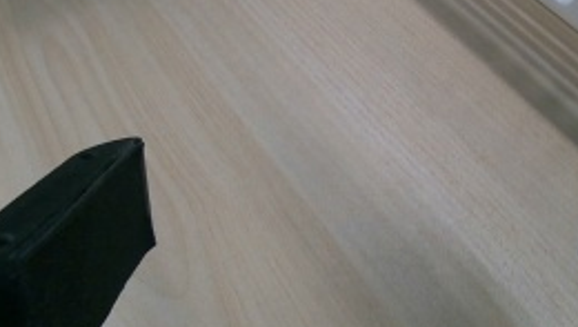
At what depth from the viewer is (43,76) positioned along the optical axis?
0.650ft

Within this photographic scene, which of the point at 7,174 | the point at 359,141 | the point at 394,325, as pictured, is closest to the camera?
the point at 394,325

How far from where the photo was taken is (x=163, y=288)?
15.8 centimetres

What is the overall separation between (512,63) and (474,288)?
0.259 feet

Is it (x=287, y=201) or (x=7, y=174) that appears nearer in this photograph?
(x=287, y=201)

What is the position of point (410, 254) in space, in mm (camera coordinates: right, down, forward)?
(37, 28, 148)

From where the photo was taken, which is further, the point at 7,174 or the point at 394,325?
the point at 7,174

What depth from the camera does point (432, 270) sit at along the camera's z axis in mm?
145

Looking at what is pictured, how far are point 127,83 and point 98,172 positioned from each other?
11.9 centimetres

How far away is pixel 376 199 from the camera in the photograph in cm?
15.6

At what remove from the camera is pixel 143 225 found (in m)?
0.094

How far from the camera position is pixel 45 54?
0.663 ft

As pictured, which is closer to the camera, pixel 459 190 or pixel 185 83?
pixel 459 190

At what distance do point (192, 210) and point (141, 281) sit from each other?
0.027m

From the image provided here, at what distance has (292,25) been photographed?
18.7 cm

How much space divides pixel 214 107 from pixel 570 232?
0.125 metres

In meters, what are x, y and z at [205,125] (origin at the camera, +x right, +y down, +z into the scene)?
(-0.030, -0.014, 0.177)

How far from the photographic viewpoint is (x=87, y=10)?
0.207 metres

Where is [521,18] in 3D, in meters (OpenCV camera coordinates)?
(0.085, -0.053, 0.169)

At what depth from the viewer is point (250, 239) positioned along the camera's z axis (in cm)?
15.9

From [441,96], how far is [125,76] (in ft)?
0.395

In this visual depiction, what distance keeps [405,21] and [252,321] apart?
0.119m

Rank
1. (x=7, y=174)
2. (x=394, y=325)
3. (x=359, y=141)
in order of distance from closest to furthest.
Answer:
(x=394, y=325) < (x=359, y=141) < (x=7, y=174)
